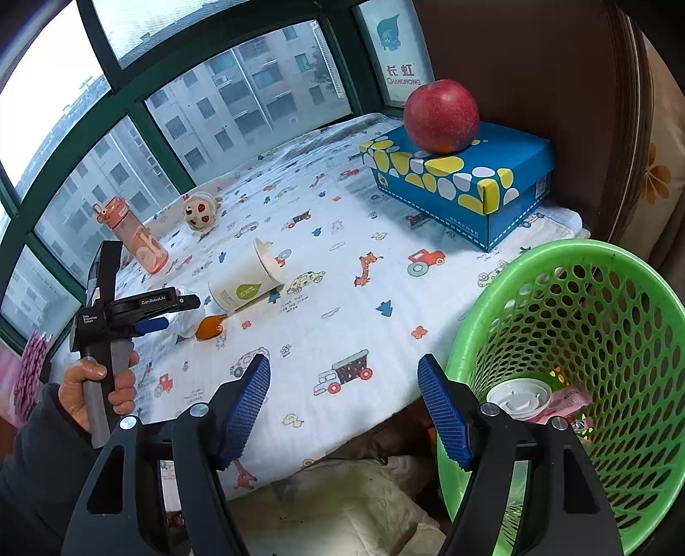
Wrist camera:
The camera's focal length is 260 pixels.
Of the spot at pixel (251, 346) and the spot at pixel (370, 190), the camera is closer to the spot at pixel (251, 346).
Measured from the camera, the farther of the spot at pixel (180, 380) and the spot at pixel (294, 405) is the spot at pixel (180, 380).
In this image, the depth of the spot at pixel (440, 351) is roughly 20.5 centimetres.
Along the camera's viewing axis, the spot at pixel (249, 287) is 29.8 centimetres out.
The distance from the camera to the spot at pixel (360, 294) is 28.0 centimetres.
